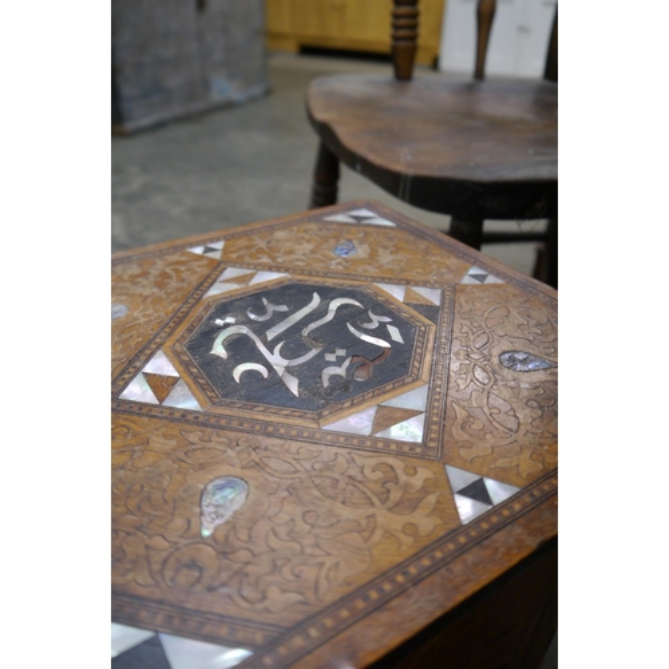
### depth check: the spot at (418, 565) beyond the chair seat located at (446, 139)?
no

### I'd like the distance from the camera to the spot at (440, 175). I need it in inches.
39.8 inches

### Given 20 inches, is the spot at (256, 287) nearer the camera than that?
no

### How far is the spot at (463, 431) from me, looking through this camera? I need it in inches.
28.2 inches

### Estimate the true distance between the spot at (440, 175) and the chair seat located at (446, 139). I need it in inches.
5.1 inches

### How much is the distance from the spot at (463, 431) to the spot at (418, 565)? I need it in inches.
4.9 inches

